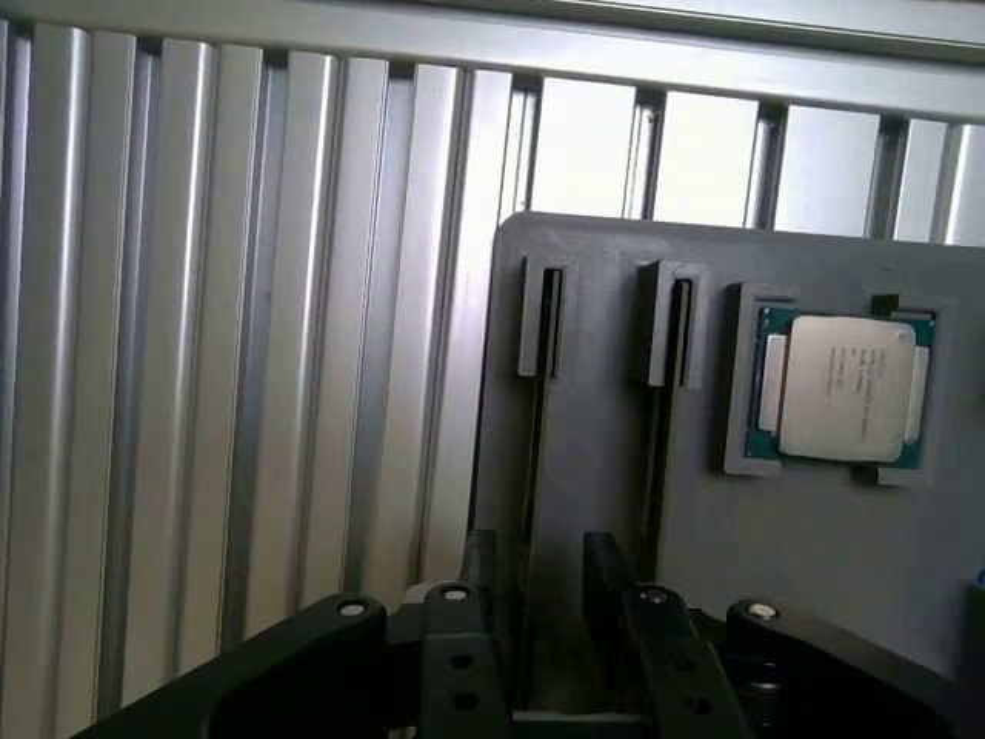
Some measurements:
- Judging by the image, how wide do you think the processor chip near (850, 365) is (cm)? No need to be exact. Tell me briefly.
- I'd say 4 centimeters.
